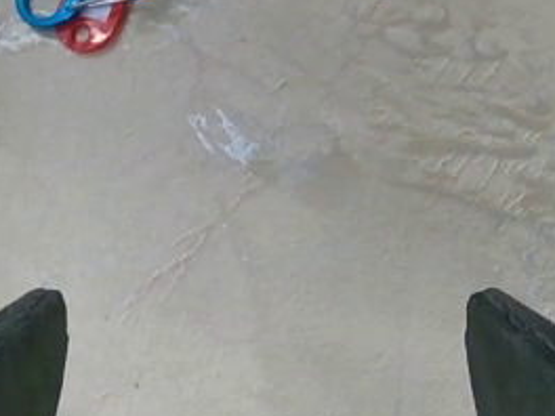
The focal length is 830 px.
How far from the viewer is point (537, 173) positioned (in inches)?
10.25

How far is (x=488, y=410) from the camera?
0.14 m

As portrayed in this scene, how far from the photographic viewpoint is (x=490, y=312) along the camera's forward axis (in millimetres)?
137

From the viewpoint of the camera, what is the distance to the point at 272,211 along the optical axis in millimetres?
263

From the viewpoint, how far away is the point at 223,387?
25.6 centimetres

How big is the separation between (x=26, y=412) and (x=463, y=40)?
7.63 inches

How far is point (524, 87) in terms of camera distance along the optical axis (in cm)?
26.5

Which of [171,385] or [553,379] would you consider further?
[171,385]

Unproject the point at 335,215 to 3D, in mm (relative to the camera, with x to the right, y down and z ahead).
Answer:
(18, 2, 262)

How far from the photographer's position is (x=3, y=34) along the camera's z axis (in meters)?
0.28

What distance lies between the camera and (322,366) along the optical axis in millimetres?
255

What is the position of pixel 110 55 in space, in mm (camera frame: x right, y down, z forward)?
(-56, -51, 275)

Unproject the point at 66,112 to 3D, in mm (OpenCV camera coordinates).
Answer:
(-70, -31, 272)

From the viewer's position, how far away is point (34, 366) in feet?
0.42

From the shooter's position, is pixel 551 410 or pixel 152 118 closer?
pixel 551 410

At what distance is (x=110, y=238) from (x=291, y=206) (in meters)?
0.06

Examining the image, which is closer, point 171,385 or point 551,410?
point 551,410

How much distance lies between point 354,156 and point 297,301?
49 millimetres

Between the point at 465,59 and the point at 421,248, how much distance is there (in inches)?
2.48

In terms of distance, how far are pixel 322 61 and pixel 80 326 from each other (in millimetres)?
115

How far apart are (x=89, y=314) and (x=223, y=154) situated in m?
0.07
